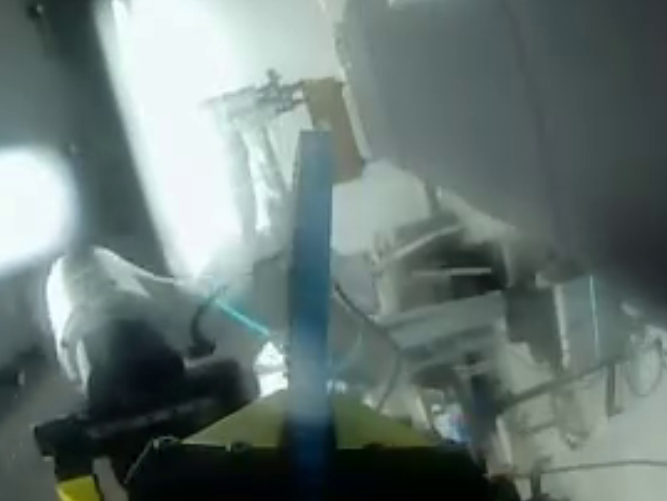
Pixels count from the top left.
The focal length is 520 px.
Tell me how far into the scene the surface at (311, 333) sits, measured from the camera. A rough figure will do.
4 inches.
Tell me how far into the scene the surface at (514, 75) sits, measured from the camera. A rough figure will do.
24 inches.
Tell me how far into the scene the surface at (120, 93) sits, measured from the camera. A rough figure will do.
169 inches.
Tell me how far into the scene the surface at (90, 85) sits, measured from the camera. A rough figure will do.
168 inches.
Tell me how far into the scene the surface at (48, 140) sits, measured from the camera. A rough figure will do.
151 inches.
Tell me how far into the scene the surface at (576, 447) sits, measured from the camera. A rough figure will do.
112 inches.
